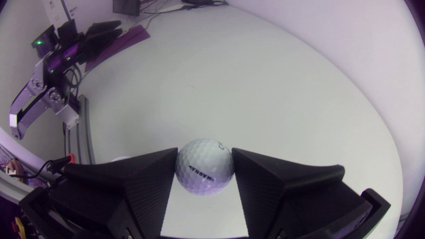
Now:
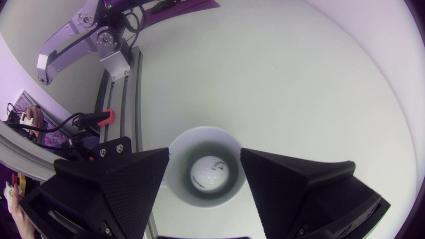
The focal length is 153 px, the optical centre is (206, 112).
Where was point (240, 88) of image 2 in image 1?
[162, 114]
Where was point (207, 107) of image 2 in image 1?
[138, 137]
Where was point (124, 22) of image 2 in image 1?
[65, 80]
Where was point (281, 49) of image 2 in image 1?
[200, 67]
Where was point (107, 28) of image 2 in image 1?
[54, 88]
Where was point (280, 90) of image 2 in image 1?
[197, 107]
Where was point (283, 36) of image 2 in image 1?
[204, 52]
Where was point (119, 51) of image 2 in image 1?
[67, 104]
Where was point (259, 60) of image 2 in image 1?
[178, 84]
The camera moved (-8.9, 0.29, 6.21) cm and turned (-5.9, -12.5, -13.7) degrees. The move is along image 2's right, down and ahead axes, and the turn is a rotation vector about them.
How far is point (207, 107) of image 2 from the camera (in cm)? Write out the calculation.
Same point in image 1: (138, 137)
Lens distortion: too large to triangulate
Estimated depth: about 28.5 cm
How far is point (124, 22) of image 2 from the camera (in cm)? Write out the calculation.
Same point in image 1: (65, 80)
Lens distortion: too large to triangulate
Estimated depth: about 24.0 cm
